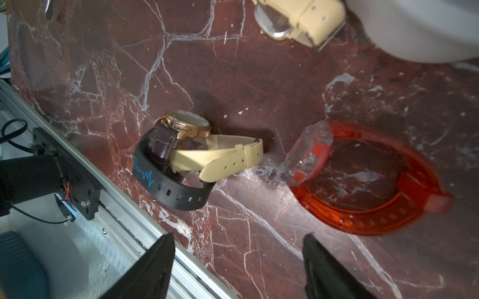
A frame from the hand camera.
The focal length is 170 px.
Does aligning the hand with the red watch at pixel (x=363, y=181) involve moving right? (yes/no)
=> yes
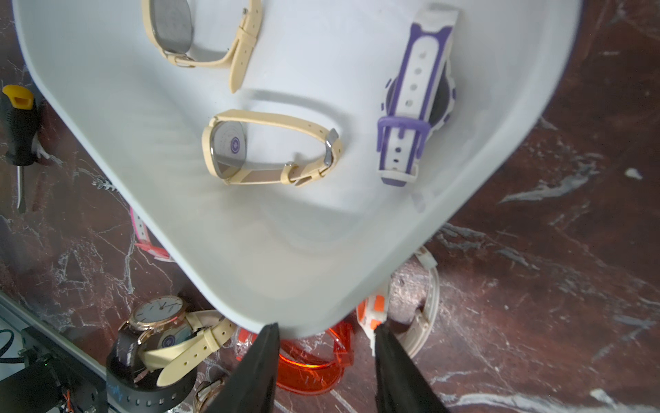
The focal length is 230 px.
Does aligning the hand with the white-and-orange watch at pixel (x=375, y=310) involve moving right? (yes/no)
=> yes
